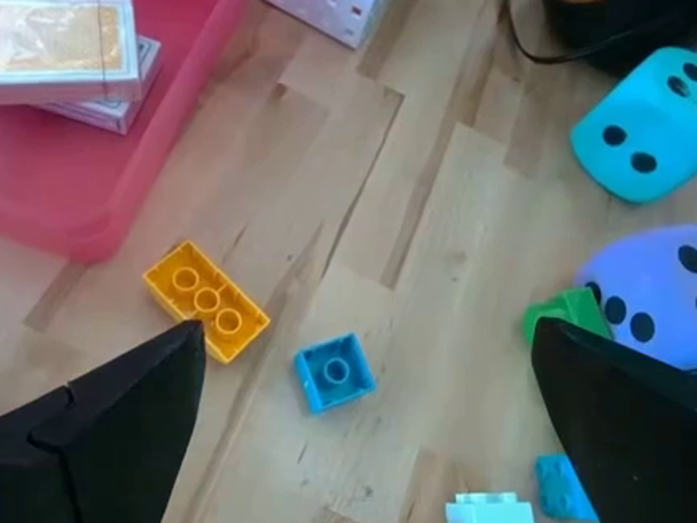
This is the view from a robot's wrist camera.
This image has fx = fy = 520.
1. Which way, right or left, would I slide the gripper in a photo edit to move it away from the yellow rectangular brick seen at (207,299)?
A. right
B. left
A
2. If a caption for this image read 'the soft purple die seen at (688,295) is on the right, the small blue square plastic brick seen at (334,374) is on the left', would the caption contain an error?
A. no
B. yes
A
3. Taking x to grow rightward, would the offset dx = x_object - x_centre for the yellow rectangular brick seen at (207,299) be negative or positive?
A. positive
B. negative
B
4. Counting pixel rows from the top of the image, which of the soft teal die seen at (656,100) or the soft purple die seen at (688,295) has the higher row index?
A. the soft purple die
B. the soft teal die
A
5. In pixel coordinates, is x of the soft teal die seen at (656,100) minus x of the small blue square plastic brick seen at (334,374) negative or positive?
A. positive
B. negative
A
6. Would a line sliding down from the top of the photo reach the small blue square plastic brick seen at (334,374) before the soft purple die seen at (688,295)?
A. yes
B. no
B
